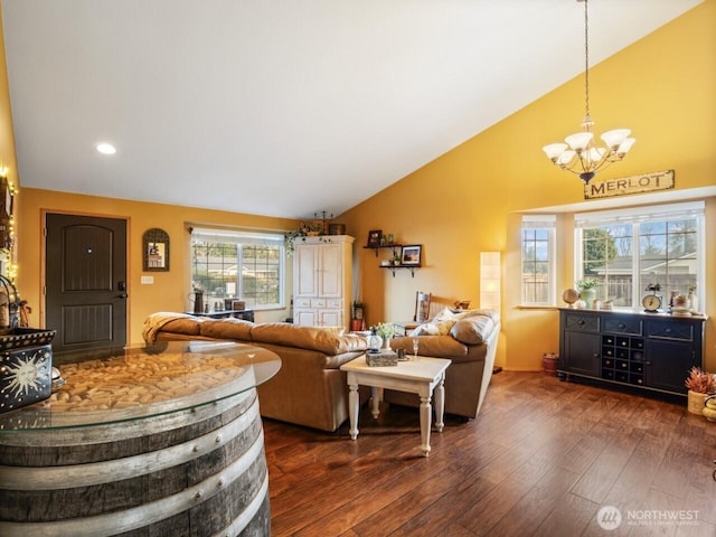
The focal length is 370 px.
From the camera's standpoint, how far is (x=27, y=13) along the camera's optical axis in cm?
248

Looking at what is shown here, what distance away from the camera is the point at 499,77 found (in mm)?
4121

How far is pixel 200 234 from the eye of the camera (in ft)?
18.5

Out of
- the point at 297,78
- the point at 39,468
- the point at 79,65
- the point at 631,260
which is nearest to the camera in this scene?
the point at 39,468

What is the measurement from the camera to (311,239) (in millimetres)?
6309

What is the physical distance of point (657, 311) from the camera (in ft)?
12.9

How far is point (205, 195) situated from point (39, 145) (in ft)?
6.01

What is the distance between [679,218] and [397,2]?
379 centimetres

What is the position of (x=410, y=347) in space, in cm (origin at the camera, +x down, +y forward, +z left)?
(66, 307, -43)

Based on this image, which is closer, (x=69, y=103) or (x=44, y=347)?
(x=44, y=347)

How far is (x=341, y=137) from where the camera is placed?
453cm

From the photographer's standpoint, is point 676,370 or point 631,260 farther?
point 631,260

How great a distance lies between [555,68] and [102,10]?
14.3 ft

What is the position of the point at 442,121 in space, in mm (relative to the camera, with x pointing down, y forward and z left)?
(-1872, 4688, -1075)

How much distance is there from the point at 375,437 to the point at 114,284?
158 inches

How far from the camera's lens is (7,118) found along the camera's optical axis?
2721 mm

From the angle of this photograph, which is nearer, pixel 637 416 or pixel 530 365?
pixel 637 416

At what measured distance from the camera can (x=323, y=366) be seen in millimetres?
2715

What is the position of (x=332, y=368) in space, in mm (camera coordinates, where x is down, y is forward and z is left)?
(749, 2756, 188)

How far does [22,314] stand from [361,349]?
8.71 feet

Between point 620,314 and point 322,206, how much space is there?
4498 millimetres

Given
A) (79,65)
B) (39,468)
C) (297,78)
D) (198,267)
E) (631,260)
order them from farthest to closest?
(198,267) → (631,260) → (297,78) → (79,65) → (39,468)

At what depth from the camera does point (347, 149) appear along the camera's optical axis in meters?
4.83
